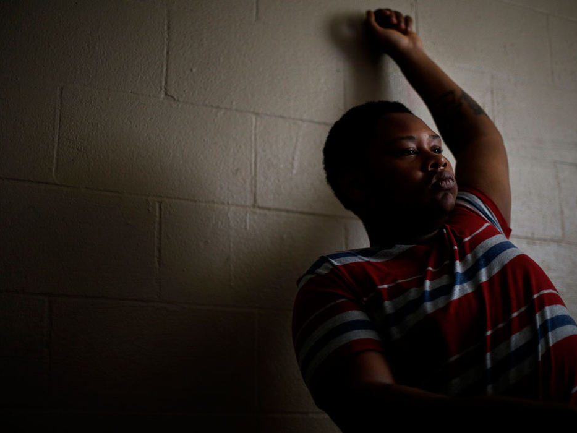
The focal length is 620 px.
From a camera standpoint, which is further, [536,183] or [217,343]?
[536,183]

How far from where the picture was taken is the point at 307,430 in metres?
1.51

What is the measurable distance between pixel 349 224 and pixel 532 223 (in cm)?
58

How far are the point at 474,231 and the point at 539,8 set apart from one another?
110cm

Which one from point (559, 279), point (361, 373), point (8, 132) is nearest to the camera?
point (361, 373)

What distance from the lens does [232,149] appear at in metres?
1.63

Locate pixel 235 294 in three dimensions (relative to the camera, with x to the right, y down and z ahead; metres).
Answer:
(-0.13, 0.19, 1.54)

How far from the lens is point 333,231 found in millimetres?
1674

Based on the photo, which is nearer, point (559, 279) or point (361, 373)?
point (361, 373)

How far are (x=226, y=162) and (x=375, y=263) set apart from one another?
521mm

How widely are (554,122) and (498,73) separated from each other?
0.24 metres

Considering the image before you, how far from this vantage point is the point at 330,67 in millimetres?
1787

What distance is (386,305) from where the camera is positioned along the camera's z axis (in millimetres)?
1201

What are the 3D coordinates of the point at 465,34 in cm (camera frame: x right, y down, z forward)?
(56, -58, 196)

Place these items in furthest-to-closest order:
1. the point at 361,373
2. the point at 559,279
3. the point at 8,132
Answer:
1. the point at 559,279
2. the point at 8,132
3. the point at 361,373

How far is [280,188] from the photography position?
164cm

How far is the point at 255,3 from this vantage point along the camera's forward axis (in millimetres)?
1750

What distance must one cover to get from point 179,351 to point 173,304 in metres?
0.11

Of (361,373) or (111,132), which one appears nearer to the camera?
(361,373)

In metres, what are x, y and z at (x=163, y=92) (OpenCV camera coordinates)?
(-0.32, -0.32, 1.59)

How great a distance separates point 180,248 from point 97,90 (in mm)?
444

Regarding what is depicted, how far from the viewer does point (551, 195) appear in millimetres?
1898

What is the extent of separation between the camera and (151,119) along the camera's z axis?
1.57m
